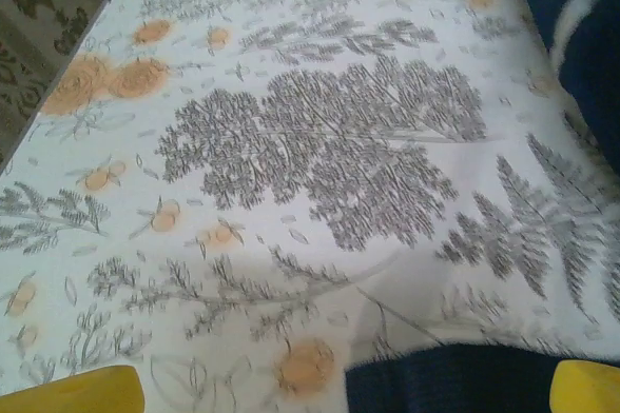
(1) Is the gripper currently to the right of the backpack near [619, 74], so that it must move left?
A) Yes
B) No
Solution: B) No
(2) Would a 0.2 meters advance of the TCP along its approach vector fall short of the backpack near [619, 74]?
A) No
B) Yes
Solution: A) No
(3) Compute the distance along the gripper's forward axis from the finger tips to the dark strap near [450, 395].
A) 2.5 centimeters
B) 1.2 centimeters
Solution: A) 2.5 centimeters
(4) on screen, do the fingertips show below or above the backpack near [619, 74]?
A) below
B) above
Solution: A) below
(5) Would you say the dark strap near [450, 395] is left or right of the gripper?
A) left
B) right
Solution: B) right
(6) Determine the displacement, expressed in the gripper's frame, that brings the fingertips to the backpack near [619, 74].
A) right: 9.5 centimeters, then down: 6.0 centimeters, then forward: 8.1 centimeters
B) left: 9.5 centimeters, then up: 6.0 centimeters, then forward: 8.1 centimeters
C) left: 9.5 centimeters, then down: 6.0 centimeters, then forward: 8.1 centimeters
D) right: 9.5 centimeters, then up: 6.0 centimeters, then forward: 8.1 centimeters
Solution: D) right: 9.5 centimeters, then up: 6.0 centimeters, then forward: 8.1 centimeters
